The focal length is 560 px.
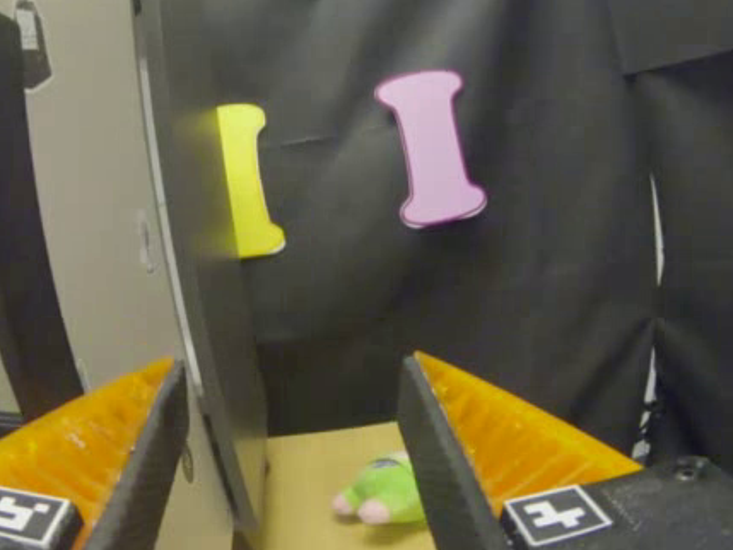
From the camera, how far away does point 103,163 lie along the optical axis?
0.956ft

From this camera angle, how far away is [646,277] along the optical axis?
965 millimetres

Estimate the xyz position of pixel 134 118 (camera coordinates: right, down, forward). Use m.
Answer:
(-0.172, -0.127, 0.362)

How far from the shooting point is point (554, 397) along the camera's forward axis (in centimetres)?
103.3

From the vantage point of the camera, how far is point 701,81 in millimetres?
728

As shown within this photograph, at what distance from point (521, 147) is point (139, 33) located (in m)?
0.71

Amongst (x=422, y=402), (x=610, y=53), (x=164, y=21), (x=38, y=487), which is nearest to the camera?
(x=38, y=487)

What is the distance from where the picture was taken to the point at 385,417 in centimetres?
104.0

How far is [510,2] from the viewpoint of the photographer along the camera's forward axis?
83.7 cm

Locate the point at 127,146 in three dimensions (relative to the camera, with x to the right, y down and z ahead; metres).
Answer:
(-0.166, -0.097, 0.342)

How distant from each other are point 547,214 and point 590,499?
91.3 cm

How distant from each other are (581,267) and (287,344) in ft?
1.82

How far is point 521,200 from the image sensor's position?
3.044 ft

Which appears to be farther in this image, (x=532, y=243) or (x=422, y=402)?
(x=532, y=243)

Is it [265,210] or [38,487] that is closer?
[38,487]

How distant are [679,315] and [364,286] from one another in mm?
609

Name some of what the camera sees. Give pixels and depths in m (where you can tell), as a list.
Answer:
- dark bar handle (2, 209)
- small green toy (383, 492): 0.603 m

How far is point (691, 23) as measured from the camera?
67.6 cm
